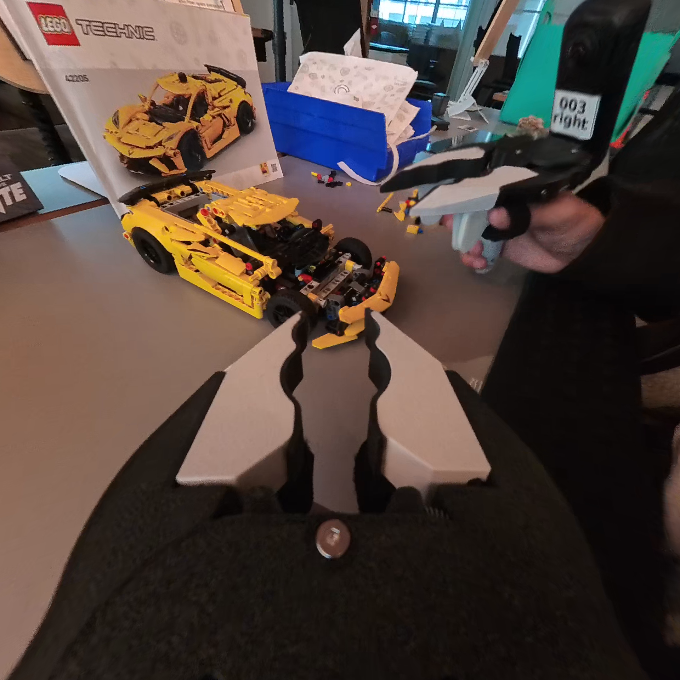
Prompt: Give me the range from the camera to point (635, 210). I need it in cm. Return JSON.
Response: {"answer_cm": 25.0}

Prompt: Please tell me the depth of point (261, 465) as seen from the camera. I need it in cm. Return JSON.
Response: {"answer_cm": 6.6}

Prompt: Depth reading at point (439, 51), in cm? Return JSON.
Response: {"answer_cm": 475.7}

Prompt: Guess how far point (357, 601) is from the lens. I need it in cm. Return JSON.
Response: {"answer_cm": 4.3}

Prompt: Which sits further from the lens, point (536, 26) or point (483, 383)? Return JSON.
Response: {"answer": "point (536, 26)"}

Prompt: In this picture, how far from the camera is point (257, 114), in cm? Return JSON.
Response: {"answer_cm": 43.7}

Prompt: If I drew a straight line from point (635, 210) to point (357, 601), how long would it be, in cm? Return JSON.
Response: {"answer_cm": 36.3}

